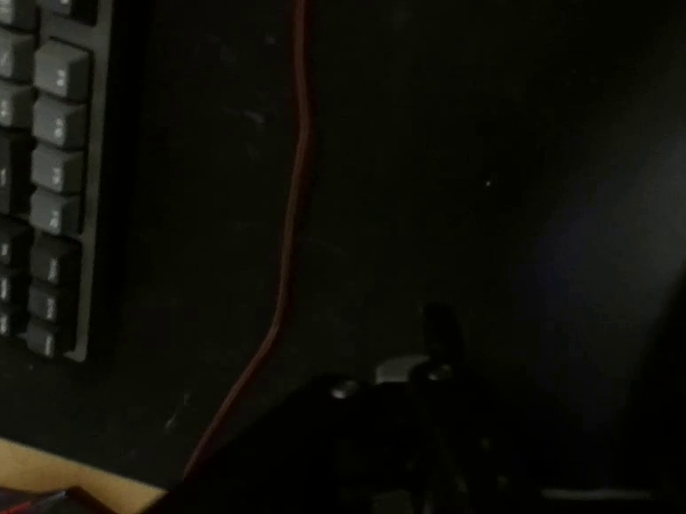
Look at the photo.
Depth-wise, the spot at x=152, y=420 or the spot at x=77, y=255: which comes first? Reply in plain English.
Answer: That would be the spot at x=77, y=255.
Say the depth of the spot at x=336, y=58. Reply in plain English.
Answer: Roughly 24.6 centimetres from the viewpoint.
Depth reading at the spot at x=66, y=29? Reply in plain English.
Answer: The camera is 25.5 centimetres from the spot at x=66, y=29.
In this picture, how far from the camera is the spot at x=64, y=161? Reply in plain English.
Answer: About 26.8 centimetres.
